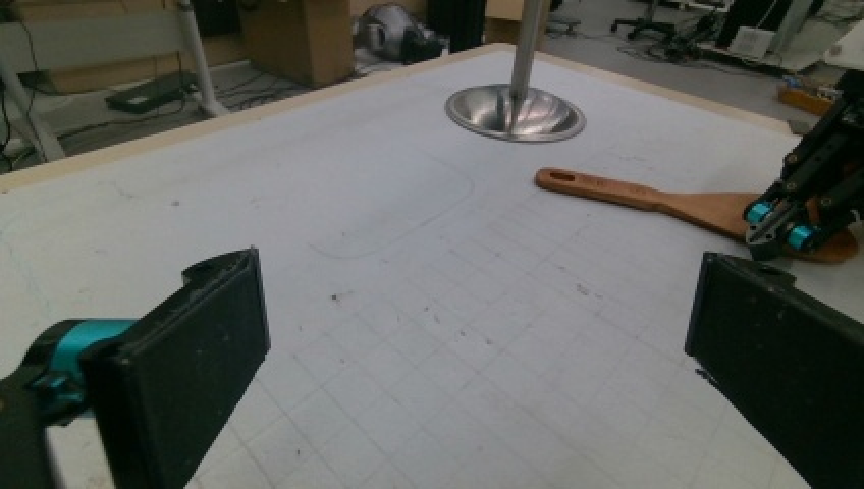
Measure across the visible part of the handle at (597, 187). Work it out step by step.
Actual size ≈ 9.7 cm
Edge pixels: (536, 175), (662, 201)
Apparent size = √((662 − 536)² + (201 − 175)²) = 129 px
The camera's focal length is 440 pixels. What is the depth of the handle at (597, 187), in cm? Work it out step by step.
Distance from the camera = focal length × actual size / apparent size = 440 × 9.7 / 129 = 33.1 cm
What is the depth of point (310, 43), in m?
2.118
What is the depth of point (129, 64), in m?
2.088
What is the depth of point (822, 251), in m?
0.304
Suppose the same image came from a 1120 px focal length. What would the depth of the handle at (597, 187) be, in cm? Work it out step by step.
Distance from the camera = focal length × actual size / apparent size = 1120 × 9.7 / 129 = 84.2 cm
